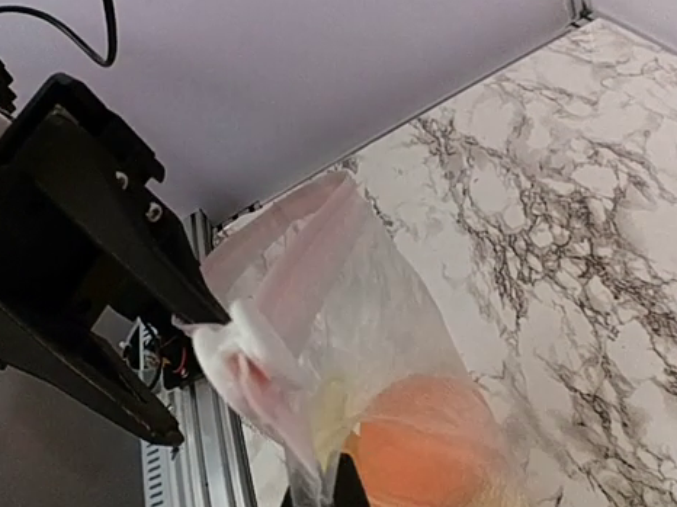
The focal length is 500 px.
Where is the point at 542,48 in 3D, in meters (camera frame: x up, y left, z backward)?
(0.305, -0.314, -0.676)

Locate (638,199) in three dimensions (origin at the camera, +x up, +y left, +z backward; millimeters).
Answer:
(51, -311, -455)

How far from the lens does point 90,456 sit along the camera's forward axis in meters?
0.553

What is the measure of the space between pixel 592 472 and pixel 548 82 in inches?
19.84

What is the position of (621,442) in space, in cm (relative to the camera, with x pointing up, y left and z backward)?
(-14.9, -22.2, -33.4)

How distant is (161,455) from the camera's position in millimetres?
513

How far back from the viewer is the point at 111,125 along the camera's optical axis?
16.3 cm

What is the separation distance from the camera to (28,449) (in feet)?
2.002

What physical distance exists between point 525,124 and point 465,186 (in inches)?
4.88

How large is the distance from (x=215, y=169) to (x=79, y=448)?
45.1cm

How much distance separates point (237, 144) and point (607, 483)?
63.5 centimetres

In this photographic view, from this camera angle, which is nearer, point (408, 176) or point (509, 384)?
point (509, 384)

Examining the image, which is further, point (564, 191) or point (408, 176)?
point (408, 176)

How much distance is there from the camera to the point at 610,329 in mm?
394

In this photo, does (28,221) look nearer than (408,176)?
Yes

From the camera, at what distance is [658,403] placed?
0.336 meters

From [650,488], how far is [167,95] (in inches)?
27.83

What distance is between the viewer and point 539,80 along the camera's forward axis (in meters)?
0.634

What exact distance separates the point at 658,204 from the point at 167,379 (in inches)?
23.07

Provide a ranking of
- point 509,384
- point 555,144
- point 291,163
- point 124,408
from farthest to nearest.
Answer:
point 291,163 > point 555,144 > point 509,384 > point 124,408

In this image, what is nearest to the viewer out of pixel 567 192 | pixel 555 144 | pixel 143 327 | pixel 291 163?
pixel 567 192

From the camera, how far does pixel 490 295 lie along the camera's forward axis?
47.2 centimetres

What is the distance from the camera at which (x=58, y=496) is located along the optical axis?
0.529 metres
